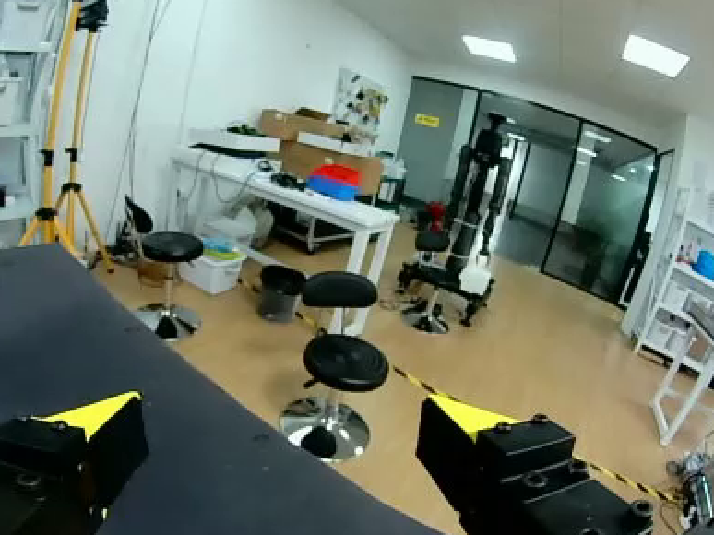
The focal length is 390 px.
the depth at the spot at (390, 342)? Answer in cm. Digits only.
240

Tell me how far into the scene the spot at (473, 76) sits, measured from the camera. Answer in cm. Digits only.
511

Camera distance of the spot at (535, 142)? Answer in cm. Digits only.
498

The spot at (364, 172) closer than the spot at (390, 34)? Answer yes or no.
yes

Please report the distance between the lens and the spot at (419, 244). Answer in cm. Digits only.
281

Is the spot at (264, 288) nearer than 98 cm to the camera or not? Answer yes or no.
no

